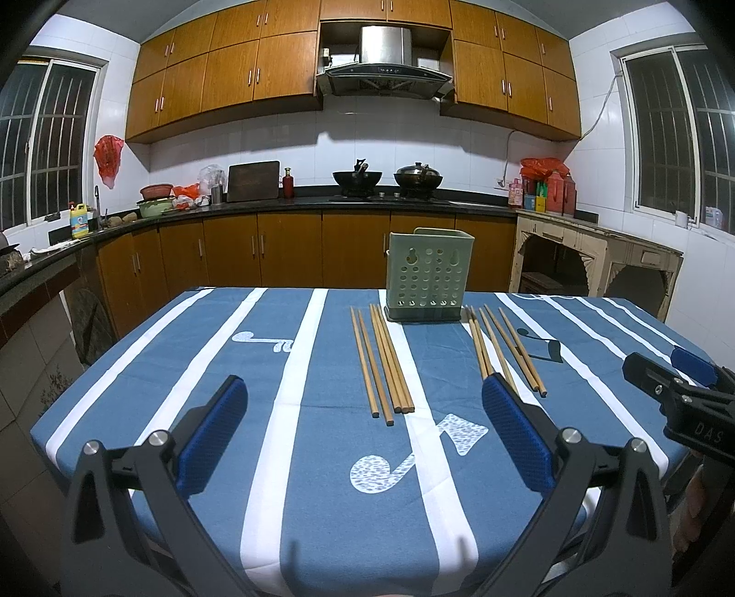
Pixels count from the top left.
### Locate the pale green perforated utensil holder and estimate the distance from the camera (m).
(428, 274), 0.43 m

### What is the distance between the camera and pixel (525, 263)?
1.55 m

### Guess how far pixel (398, 220) is from the lens.
1.53 m

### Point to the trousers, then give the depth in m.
I can't spot any trousers.

